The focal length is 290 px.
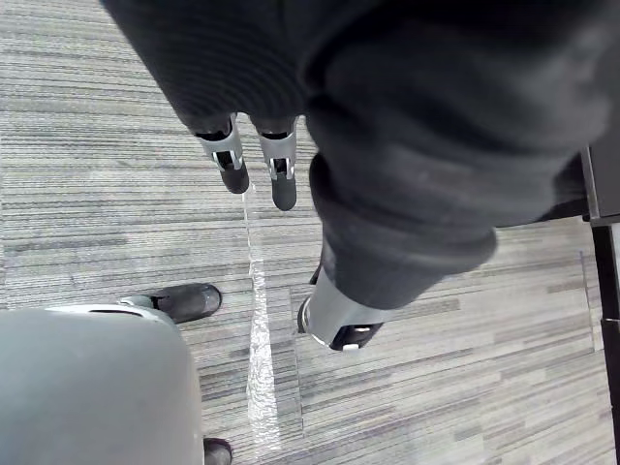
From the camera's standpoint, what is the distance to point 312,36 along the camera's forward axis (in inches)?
1.78

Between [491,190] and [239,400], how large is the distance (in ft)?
2.054

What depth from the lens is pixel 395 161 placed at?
0.051 metres

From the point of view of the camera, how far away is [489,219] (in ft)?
0.194

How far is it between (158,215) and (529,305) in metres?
0.972

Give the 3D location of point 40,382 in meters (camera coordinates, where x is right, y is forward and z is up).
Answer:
(-0.122, 0.127, -0.061)

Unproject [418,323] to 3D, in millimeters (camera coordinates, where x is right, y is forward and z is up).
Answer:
(238, 712, -198)

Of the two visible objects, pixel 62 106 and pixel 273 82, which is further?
pixel 62 106

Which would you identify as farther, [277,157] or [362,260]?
[277,157]

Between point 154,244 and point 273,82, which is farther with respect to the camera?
point 154,244

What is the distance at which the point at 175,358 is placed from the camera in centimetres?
19.4

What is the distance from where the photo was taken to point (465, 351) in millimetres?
753

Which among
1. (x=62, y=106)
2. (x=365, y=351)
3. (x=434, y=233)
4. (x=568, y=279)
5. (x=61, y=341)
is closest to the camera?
(x=434, y=233)

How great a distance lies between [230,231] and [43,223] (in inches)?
11.60

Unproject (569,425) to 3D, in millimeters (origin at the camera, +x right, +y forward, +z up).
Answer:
(732, 860, -542)

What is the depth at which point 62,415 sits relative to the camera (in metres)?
0.125

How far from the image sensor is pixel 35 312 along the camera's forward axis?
16.9 cm

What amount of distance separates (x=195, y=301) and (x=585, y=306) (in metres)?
1.137

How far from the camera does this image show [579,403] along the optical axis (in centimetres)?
88.3

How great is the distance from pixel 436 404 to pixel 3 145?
99.4 cm

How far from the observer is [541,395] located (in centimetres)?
82.9

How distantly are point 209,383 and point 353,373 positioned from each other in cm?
29.6

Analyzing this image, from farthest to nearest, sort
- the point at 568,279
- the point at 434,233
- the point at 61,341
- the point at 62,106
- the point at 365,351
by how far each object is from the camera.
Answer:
the point at 568,279, the point at 365,351, the point at 62,106, the point at 61,341, the point at 434,233
